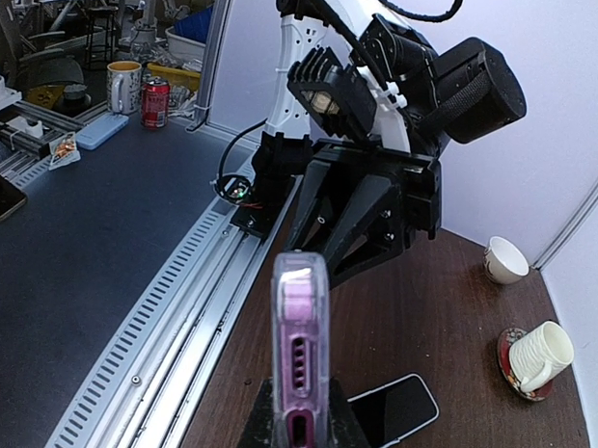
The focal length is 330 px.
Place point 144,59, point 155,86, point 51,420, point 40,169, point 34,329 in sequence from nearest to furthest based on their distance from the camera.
1. point 51,420
2. point 34,329
3. point 40,169
4. point 155,86
5. point 144,59

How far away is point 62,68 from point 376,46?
195.0 cm

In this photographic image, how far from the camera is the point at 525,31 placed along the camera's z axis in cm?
47.1

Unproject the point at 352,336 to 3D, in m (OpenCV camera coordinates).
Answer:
(0.076, 0.161, 0.446)

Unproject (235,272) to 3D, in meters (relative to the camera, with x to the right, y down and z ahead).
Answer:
(-0.093, 0.071, 0.472)

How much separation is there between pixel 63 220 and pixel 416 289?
0.613m

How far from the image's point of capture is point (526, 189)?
67.6cm

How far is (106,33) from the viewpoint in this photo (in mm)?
2876

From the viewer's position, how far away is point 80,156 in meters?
0.551

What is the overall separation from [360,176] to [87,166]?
56.4cm

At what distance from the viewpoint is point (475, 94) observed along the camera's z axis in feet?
0.624

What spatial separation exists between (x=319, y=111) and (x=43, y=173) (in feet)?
1.924

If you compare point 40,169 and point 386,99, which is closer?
point 386,99

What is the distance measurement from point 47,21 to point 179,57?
3041 mm

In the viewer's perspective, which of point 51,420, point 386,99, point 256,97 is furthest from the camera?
point 256,97

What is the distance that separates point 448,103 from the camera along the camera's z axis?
0.694 ft

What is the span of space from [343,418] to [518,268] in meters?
0.720

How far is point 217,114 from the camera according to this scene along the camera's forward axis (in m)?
0.766

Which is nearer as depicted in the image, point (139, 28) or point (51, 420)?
point (51, 420)

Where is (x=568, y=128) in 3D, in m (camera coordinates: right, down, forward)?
(0.625, -0.219, 0.558)

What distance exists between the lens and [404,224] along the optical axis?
8.27 inches

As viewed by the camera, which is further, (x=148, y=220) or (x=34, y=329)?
(x=148, y=220)

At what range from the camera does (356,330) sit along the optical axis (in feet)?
1.489
